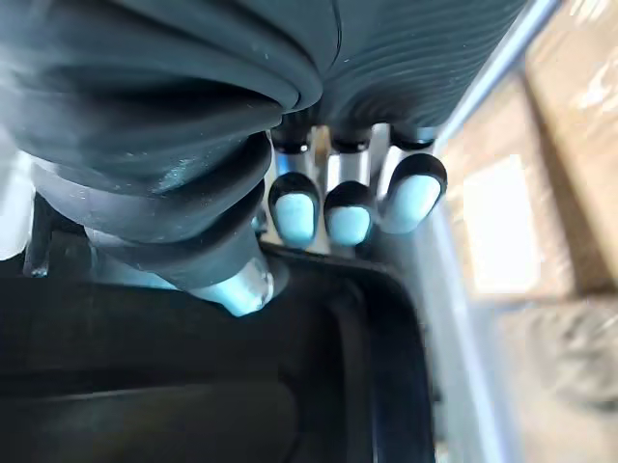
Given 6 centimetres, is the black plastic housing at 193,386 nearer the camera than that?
Nope.
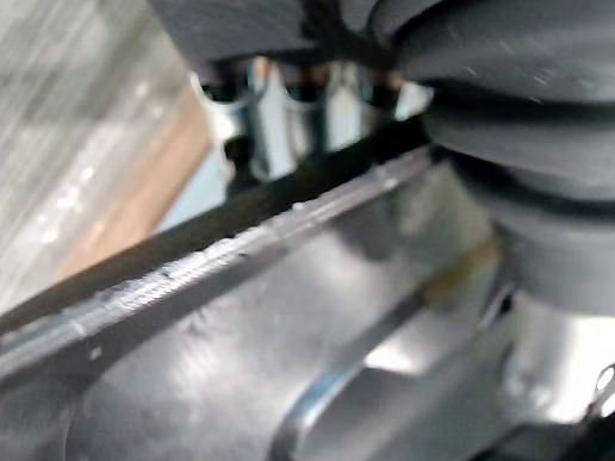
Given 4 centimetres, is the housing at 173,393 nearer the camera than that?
Nope.
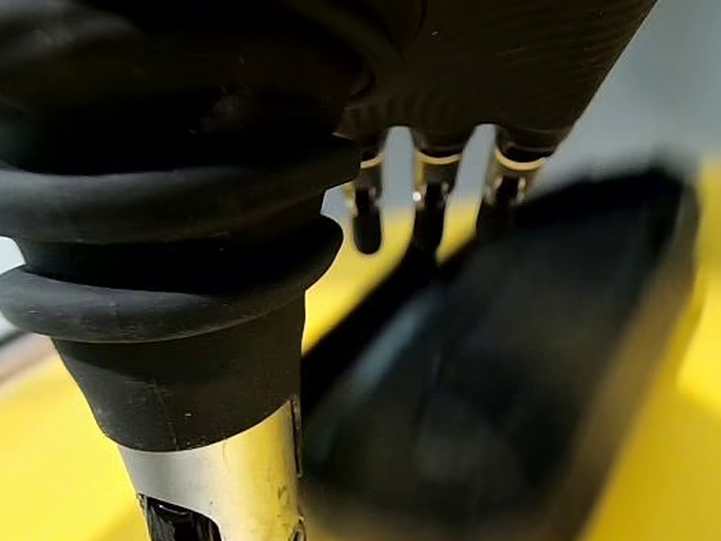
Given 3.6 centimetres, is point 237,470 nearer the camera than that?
Nope.
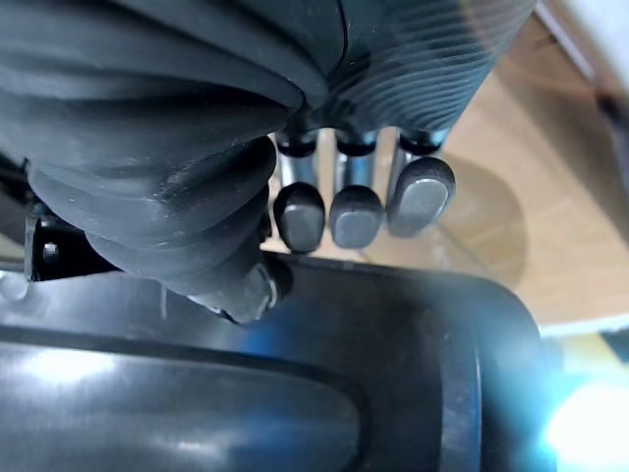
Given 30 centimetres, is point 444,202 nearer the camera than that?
Yep.
